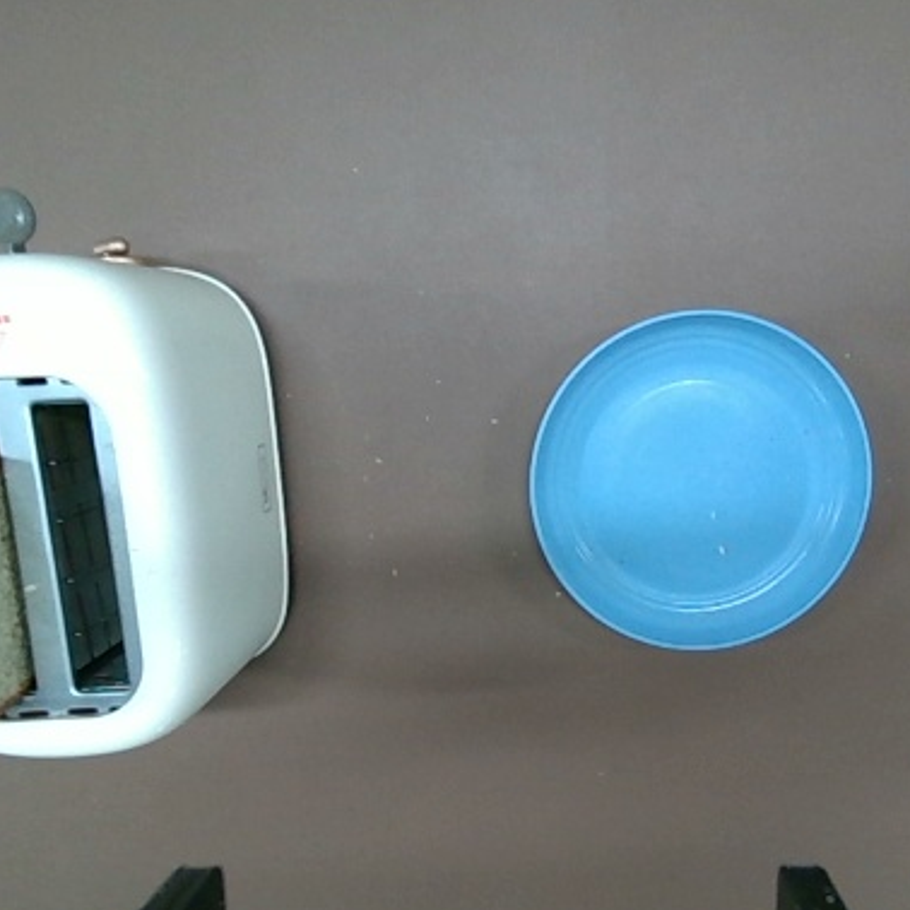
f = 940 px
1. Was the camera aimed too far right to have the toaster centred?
yes
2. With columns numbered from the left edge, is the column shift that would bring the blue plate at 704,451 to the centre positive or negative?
negative
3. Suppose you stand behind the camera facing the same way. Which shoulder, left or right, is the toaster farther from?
right
